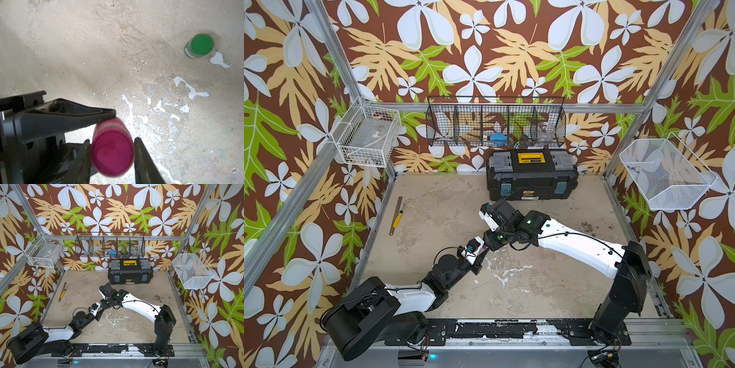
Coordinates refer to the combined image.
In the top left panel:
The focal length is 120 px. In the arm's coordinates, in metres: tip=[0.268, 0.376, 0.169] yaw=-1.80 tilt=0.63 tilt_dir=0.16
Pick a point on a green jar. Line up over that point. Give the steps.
Green jar: pixel (199, 45)
Spot straight below the gripper: (111, 145)
Error right in the picture ≈ 0.110 m
Error up in the picture ≈ 0.105 m
Picture right, in the arm's axes = (cos(yaw), sin(yaw)) = (cos(-1.80), sin(-1.80)) = (-0.227, -0.974)
Picture up, in the arm's axes = (-sin(yaw), cos(yaw)) = (0.974, -0.227)
Move = error right * picture right + error up * picture up = 0.110 * (-0.227, -0.974) + 0.105 * (0.974, -0.227) = (0.077, -0.131) m
New position = tip + move = (0.268, 0.376) + (0.077, -0.131) = (0.345, 0.245) m
Length of the move = sqrt(0.077^2 + (-0.131)^2) = 0.152 m
Lined up before the move (within 0.02 m)? 0.152 >= 0.02, so no
